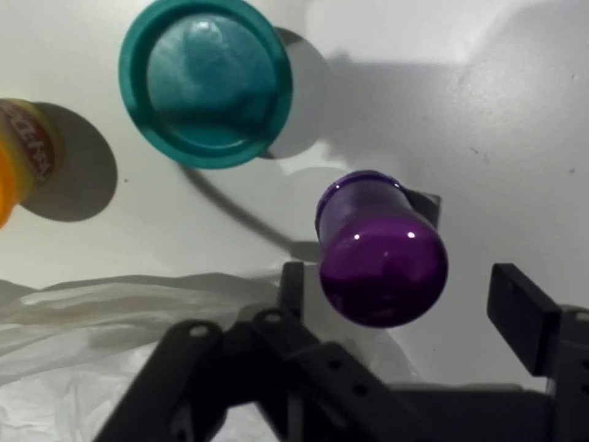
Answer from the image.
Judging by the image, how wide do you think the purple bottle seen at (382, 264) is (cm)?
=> Approximately 4.1 cm.
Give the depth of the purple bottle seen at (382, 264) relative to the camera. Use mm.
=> It's 149 mm away.
